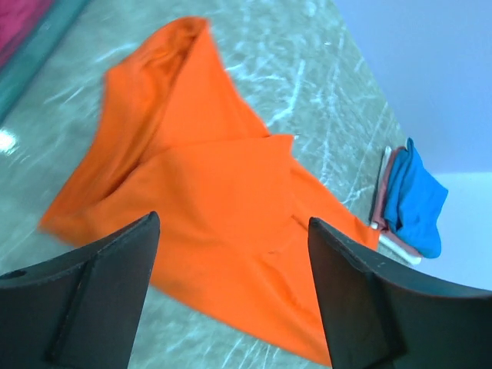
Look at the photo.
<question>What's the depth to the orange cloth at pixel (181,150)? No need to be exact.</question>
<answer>About 301 mm.</answer>
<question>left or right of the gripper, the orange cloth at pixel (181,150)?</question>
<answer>Left.</answer>
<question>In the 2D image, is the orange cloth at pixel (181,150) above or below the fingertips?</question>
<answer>Above.</answer>
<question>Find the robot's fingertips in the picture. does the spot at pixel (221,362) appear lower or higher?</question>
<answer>Lower.</answer>
